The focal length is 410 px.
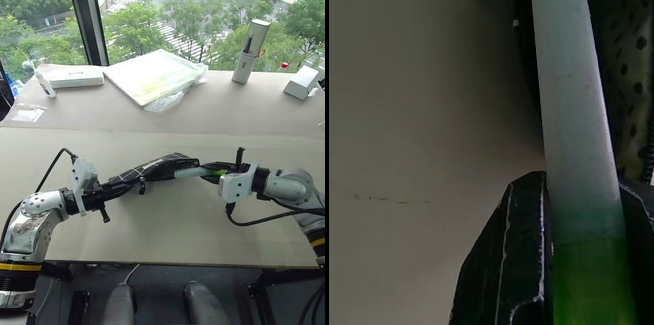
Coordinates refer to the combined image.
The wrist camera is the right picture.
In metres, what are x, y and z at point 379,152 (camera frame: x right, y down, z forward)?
(-0.035, -0.003, 0.135)

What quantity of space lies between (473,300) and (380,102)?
93 mm

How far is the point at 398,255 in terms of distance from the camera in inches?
5.23

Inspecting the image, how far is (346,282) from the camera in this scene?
12.0 cm

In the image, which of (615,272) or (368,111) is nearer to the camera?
(615,272)

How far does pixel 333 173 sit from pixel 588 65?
0.078m

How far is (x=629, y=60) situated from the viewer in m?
0.134

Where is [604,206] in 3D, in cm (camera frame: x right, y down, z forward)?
(2.3, 0.9, 8.2)

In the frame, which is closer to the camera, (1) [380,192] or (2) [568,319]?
(2) [568,319]

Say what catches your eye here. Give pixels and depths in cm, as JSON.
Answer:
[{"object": "light-green highlighter", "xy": [573, 133], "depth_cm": 8.8}]

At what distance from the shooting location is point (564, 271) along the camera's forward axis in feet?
0.261

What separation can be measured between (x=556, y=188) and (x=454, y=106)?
0.084 meters

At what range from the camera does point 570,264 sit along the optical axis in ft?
0.261

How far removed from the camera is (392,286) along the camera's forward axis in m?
0.129

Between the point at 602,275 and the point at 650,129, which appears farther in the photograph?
the point at 650,129

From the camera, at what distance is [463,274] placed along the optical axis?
0.067 m

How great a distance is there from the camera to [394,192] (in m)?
0.136

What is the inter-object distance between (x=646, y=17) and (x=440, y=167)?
8.8 cm
